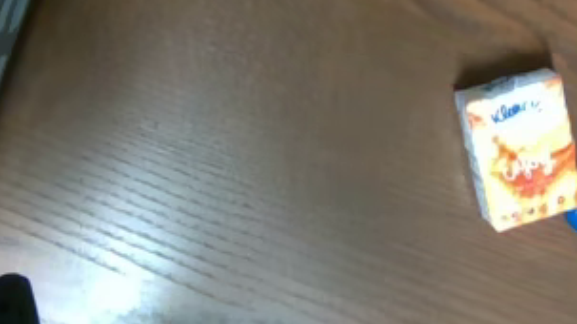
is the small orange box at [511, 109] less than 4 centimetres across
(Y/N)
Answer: N
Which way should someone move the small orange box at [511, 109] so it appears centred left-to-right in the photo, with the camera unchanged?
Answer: left
